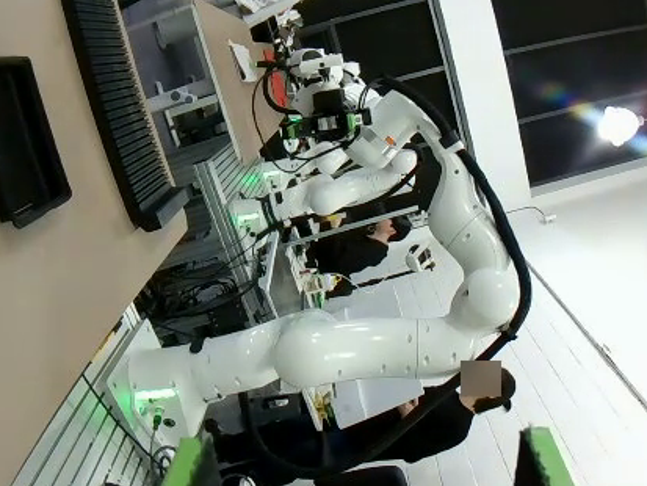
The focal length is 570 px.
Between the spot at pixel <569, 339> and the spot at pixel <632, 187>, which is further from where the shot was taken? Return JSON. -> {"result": "spot at pixel <632, 187>"}
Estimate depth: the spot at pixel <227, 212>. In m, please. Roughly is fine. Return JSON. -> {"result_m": 2.0}
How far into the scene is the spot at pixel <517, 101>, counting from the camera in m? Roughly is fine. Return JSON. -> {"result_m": 4.9}
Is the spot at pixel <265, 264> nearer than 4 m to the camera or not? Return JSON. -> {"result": true}
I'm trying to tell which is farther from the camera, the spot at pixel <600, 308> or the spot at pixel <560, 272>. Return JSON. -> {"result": "spot at pixel <560, 272>"}
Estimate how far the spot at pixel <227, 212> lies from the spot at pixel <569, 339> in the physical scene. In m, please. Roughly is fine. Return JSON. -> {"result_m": 2.3}
